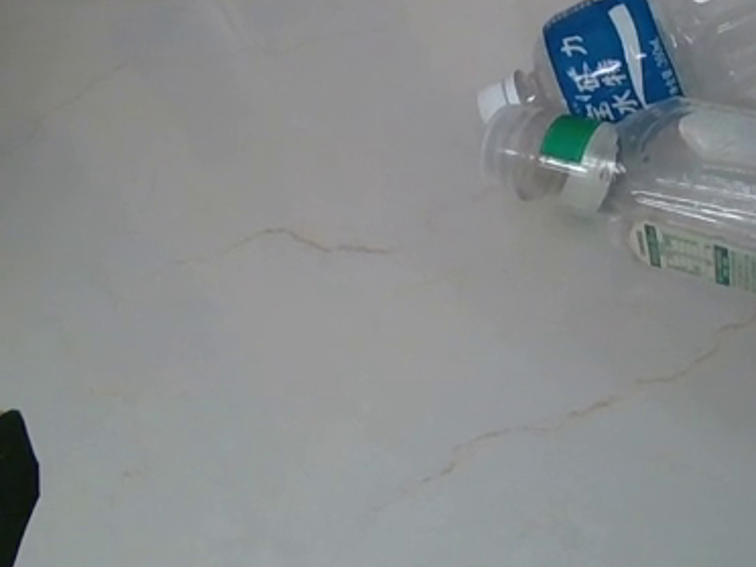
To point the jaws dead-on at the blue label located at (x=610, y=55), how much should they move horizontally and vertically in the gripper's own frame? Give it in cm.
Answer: Shift 8.0 centimetres to the right and 3.6 centimetres down.
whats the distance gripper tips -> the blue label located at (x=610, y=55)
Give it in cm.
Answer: The gap is 26.7 centimetres.
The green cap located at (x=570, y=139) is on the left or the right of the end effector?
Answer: For the green cap located at (x=570, y=139), it's right.
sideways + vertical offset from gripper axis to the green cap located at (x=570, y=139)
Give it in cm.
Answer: The alignment correction needed for the green cap located at (x=570, y=139) in the end effector's frame is 6.1 centimetres to the right and 6.2 centimetres down.
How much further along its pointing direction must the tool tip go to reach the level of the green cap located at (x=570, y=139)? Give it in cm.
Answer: About 22.5 centimetres, forward only.
